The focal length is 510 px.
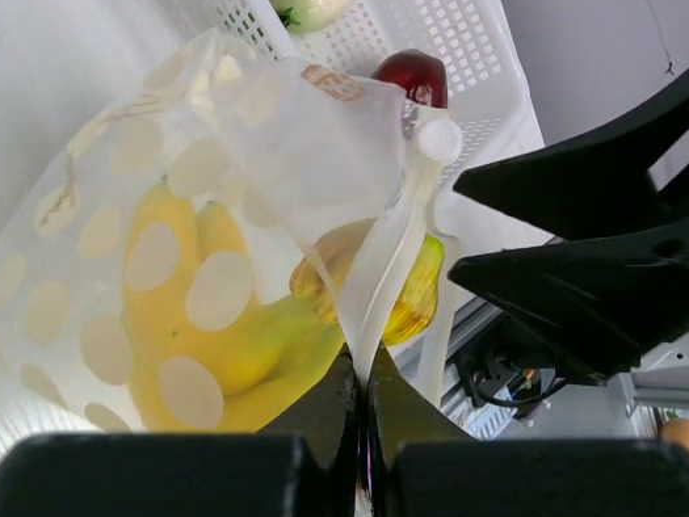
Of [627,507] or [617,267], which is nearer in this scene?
[627,507]

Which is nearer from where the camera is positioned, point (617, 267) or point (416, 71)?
point (617, 267)

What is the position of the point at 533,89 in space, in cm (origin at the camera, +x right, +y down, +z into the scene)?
(29.3, -26.1, 79.1)

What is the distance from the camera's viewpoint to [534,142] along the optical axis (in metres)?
0.72

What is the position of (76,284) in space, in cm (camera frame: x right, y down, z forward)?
(-14.8, 1.4, 28.8)

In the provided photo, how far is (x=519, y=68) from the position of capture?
0.51m

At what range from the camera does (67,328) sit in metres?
0.28

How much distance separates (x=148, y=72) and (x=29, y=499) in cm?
35.6

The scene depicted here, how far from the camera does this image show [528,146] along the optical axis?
71.2 centimetres

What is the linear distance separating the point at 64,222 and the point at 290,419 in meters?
0.27

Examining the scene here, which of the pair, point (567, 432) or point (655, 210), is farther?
point (567, 432)

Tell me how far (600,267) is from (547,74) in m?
0.67

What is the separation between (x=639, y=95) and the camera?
0.69m

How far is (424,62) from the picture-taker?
0.47 metres

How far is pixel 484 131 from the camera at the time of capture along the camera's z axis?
0.51m

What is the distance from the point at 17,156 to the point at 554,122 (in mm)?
714

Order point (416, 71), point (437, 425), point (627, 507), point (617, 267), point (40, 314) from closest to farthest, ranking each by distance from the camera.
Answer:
point (627, 507) < point (437, 425) < point (617, 267) < point (40, 314) < point (416, 71)

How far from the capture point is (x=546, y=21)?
29.28 inches

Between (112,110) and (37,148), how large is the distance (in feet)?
0.17

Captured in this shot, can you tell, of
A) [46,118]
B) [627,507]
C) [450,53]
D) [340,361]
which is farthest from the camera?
[450,53]

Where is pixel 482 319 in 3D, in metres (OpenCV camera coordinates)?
(0.160, 0.071, 0.586)

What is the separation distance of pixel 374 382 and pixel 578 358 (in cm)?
15.1

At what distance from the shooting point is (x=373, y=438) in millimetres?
76
